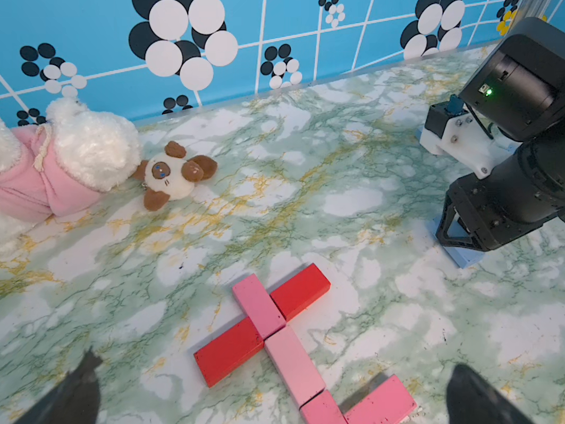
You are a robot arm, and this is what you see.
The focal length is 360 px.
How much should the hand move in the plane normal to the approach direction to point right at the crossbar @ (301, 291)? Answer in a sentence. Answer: Move the gripper 3.7 cm to the right and 18.1 cm down.
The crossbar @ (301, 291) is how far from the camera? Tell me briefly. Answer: 37.9 cm.
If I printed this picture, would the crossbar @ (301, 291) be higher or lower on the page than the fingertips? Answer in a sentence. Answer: The crossbar @ (301, 291) is higher in the picture.
